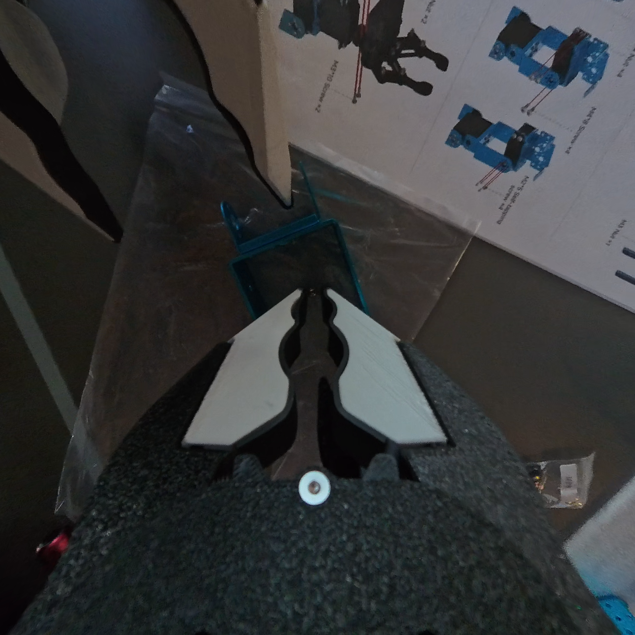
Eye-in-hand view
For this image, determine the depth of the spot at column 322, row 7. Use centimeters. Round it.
12 cm.
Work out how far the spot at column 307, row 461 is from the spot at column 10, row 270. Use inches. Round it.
8 in.
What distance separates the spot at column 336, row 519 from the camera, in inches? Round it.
2 in.
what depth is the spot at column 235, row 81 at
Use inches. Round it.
3 in.
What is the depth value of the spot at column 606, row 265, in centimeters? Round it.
15 cm.
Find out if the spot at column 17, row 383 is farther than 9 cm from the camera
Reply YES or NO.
YES.
